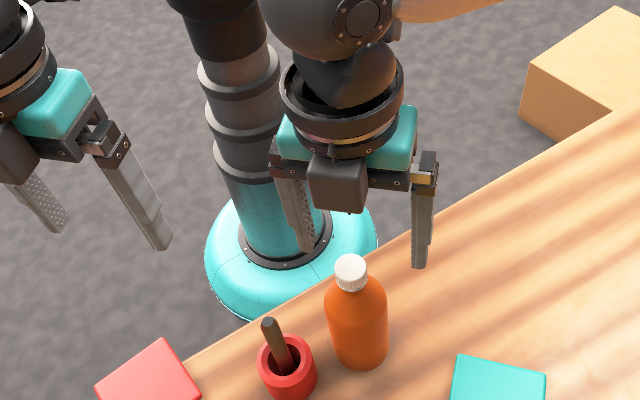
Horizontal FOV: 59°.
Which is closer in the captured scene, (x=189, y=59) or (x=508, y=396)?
(x=508, y=396)

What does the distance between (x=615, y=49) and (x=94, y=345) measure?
165.1 cm

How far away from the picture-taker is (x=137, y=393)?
601mm

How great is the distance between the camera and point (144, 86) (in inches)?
82.41

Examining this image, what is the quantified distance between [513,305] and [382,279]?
0.484 ft

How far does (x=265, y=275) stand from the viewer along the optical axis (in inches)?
42.51

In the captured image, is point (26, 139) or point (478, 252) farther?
point (478, 252)

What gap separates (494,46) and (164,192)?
4.100 ft

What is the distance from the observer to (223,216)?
1.180 meters

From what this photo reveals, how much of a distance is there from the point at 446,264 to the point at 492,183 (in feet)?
0.451

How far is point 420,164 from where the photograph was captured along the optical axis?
0.349 metres

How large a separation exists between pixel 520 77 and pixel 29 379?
1.724 metres

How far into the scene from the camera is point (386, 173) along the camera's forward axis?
34.0cm

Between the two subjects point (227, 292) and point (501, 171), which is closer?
point (227, 292)

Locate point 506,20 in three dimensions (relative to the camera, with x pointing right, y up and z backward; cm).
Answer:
(69.1, 66.5, -208.5)

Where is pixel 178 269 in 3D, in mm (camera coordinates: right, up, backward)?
(-399, -196, -1586)

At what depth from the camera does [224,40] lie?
71.2cm

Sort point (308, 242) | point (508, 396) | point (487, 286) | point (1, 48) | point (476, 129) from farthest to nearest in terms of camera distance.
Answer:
1. point (476, 129)
2. point (487, 286)
3. point (508, 396)
4. point (308, 242)
5. point (1, 48)

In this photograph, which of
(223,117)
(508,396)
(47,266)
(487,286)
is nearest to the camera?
(508,396)

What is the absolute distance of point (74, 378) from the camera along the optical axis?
142.3 cm

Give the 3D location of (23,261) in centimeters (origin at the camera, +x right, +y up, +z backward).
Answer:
(-87.7, -18.2, -166.5)

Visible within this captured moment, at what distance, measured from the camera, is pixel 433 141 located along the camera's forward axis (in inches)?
69.53

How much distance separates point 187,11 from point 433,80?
4.559ft
